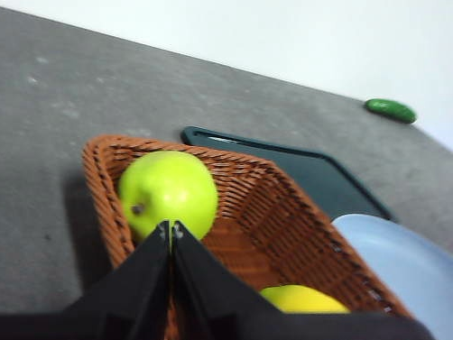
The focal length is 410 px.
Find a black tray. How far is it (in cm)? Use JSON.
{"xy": [333, 188], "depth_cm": 55.1}
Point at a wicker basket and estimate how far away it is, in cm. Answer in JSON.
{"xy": [271, 236], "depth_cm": 35.6}
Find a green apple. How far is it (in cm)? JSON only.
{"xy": [169, 185], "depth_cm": 26.3}
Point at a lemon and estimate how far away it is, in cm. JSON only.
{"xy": [300, 299], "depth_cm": 23.6}
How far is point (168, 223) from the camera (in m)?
0.132
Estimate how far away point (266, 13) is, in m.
0.855
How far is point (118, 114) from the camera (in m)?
0.503
